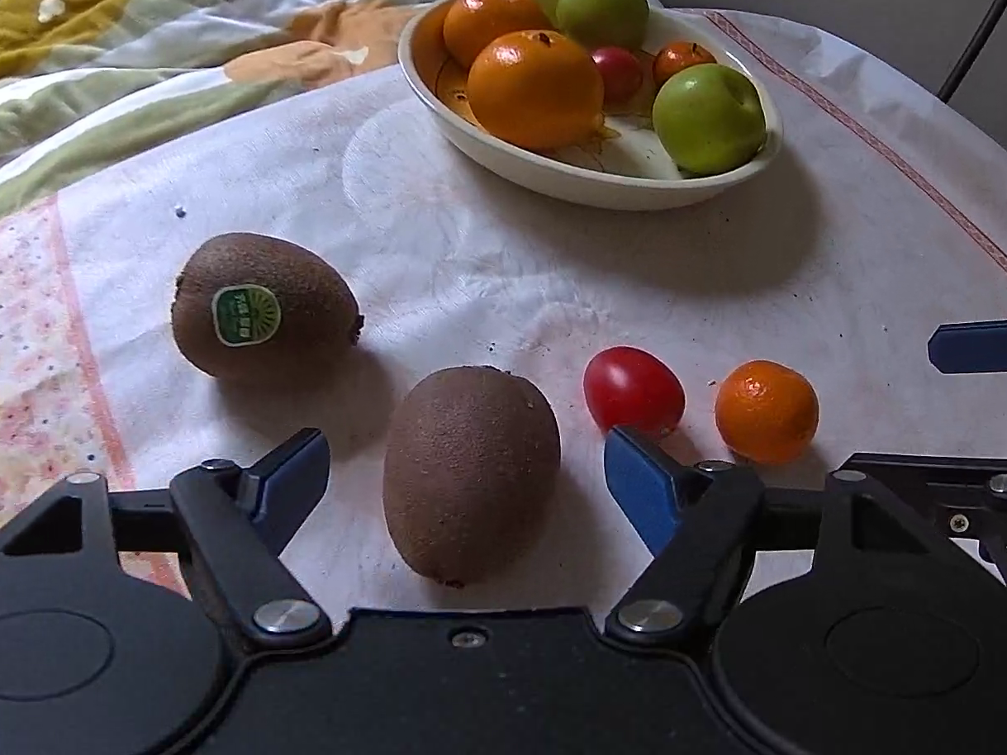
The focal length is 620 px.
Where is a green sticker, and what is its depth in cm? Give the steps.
Position in the image: (246, 312)
Edges: (243, 285), (250, 345)
Size in pixels = √((250 - 243)² + (345 - 285)²) = 60 px
Real size ≈ 1.8 cm
Distance = focal length · real size / size in pixels = 620 · 1.8 / 60 = 18.6 cm
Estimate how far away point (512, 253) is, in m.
0.250
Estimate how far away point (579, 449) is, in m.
0.198
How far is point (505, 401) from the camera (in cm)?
16.6
